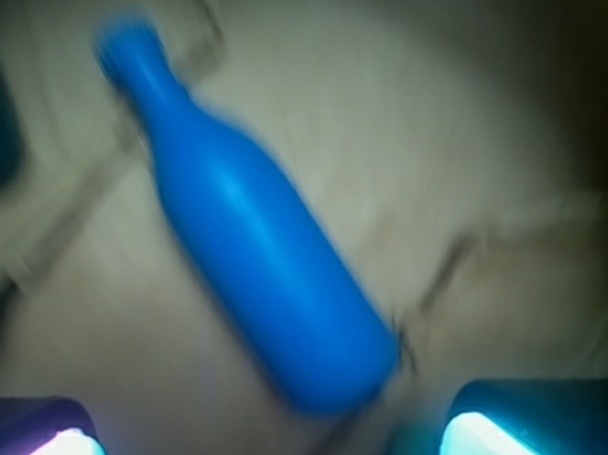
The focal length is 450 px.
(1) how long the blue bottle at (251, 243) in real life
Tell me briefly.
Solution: Looks like 11.0 cm.
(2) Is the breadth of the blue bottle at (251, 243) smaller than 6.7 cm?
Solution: yes
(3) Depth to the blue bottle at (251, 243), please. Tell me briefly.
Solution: Depth: 10.7 cm.
